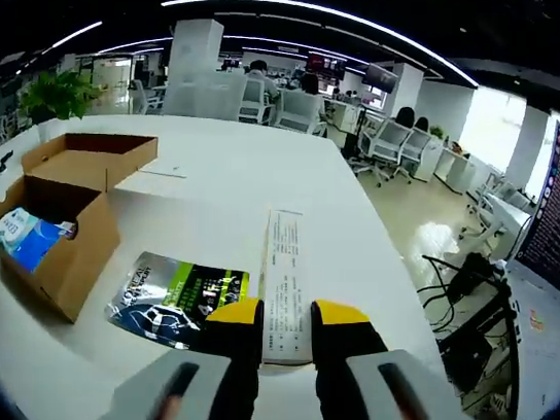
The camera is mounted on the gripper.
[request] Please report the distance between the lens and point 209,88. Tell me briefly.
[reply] Looks like 95.6 cm.
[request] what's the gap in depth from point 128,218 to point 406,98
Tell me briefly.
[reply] Just about 451.1 cm.
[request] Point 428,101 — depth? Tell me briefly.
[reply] Depth: 443.5 cm.
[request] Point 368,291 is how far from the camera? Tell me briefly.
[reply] Roughly 28.1 cm.
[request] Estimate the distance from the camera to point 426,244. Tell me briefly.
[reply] 189.2 cm or so.
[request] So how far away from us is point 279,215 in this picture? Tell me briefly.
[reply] Around 14.7 cm.
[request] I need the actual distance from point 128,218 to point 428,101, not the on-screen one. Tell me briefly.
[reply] ~676.3 cm
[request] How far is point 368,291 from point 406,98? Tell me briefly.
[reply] Approximately 659.1 cm.
